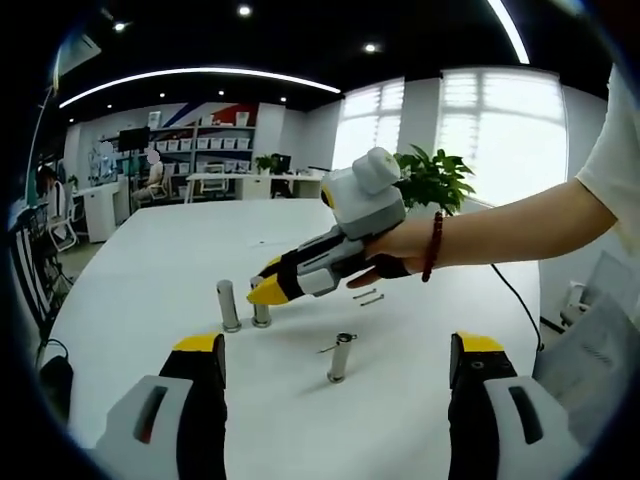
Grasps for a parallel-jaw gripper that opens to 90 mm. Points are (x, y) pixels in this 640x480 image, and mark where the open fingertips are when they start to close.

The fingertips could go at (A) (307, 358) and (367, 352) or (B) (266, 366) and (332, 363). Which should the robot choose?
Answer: A

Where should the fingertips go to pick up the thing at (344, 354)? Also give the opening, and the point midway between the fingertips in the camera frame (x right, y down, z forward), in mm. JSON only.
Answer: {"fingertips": [[312, 362], [365, 356]], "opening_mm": 50, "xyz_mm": [5, 107, 174]}

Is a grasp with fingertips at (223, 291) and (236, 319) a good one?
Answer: Yes

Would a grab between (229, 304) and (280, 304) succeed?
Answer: No

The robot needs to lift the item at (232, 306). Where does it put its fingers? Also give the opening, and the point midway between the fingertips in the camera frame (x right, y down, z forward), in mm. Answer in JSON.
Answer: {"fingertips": [[204, 304], [253, 305]], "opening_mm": 62, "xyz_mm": [-124, 72, 217]}

